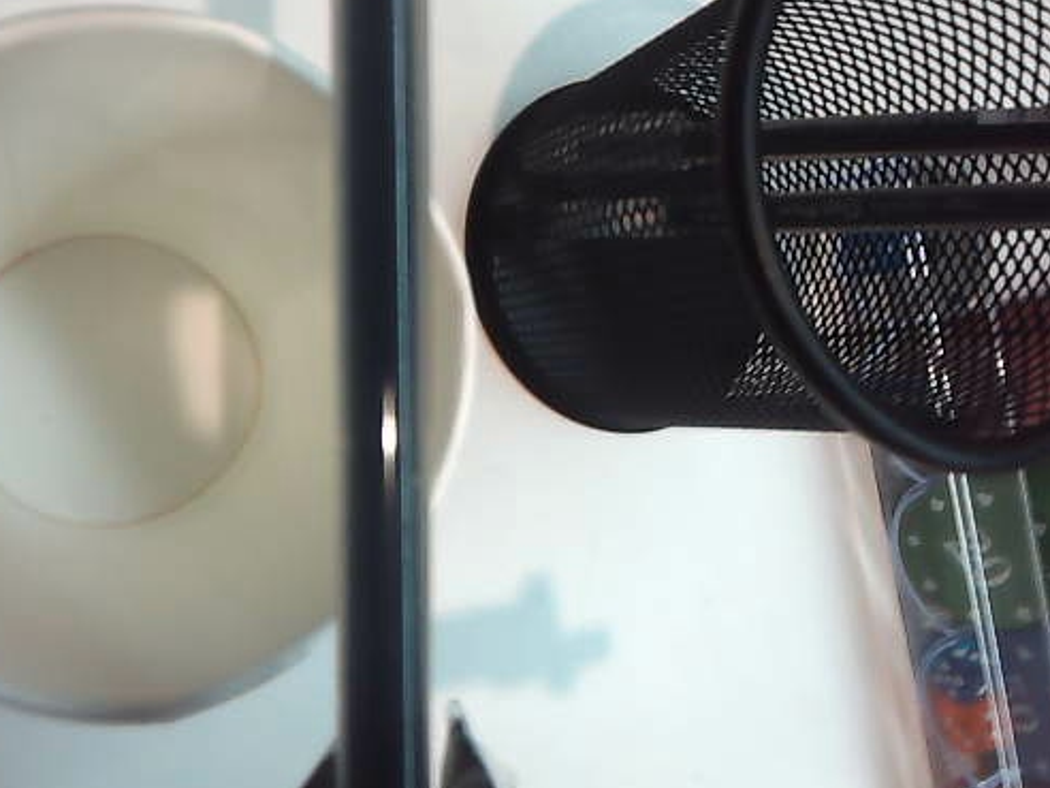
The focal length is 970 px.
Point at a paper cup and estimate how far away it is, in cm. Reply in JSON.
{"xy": [99, 359], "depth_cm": 17.6}
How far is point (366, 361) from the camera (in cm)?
7.6
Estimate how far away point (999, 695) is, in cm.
23.9
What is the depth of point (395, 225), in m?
0.075
